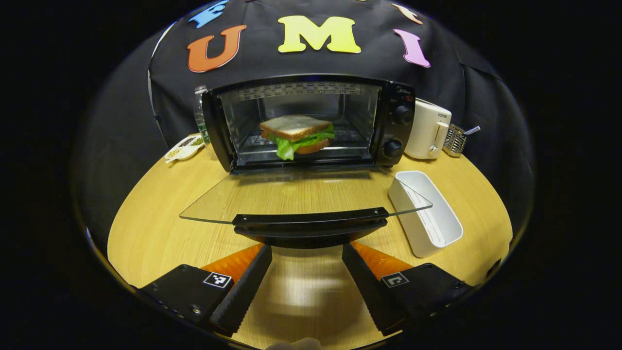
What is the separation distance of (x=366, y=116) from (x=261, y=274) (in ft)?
0.991

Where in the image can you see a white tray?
[426,213]

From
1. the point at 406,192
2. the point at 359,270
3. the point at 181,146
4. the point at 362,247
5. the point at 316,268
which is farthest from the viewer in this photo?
the point at 181,146

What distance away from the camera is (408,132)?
21.9 centimetres

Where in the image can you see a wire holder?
[454, 139]

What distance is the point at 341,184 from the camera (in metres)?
0.269

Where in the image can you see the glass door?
(301,197)

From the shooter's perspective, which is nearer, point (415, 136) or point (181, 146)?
point (415, 136)

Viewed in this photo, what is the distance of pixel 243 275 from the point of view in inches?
3.09

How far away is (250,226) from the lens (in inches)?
4.31

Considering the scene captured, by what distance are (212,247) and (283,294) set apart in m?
0.128

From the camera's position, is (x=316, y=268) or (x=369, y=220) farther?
(x=316, y=268)

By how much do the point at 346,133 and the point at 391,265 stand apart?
0.299 metres

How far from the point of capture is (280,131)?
0.252m

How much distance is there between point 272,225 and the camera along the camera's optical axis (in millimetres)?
107

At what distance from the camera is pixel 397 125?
0.694ft

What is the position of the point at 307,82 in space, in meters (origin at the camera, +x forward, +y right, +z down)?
(0.175, -0.002, -0.149)

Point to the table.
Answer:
[160, 234]

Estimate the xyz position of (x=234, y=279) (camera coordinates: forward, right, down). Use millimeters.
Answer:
(72, -49, 76)

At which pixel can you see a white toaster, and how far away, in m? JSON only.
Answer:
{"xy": [428, 129], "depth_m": 0.251}

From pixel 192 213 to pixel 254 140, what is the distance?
0.711ft

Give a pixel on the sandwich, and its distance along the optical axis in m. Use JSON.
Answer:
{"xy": [296, 132], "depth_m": 0.237}

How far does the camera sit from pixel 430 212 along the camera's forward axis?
19.3cm
